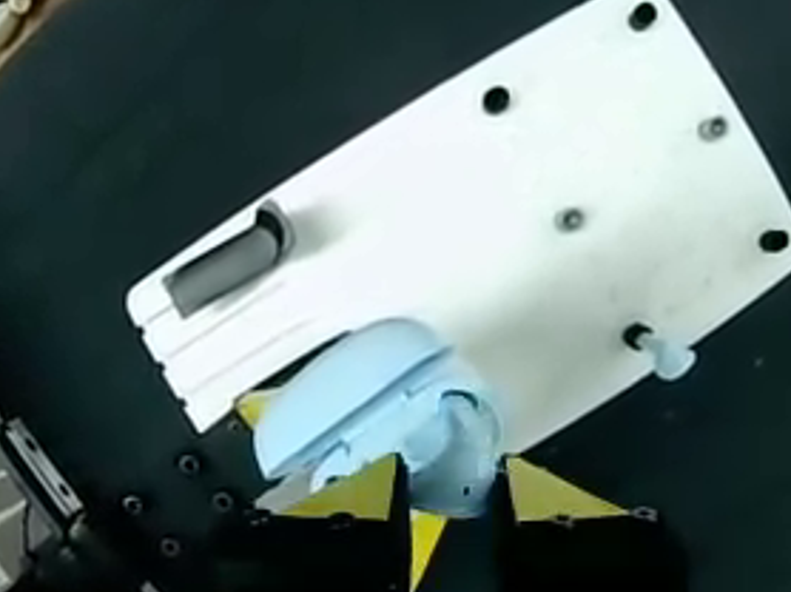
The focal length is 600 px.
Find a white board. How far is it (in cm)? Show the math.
Pixel: (431, 223)
Edges: (380, 124), (564, 425)
Apparent size = sqrt((564 - 380)**2 + (425 - 124)**2) = 353 px
Physical size ~ 15.8 cm
Depth = focal length * physical size / apparent size = 600 * 15.8 / 353 = 26.9 cm
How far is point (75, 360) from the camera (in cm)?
27.3
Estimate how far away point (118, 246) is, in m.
0.272
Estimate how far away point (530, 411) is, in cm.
25.9
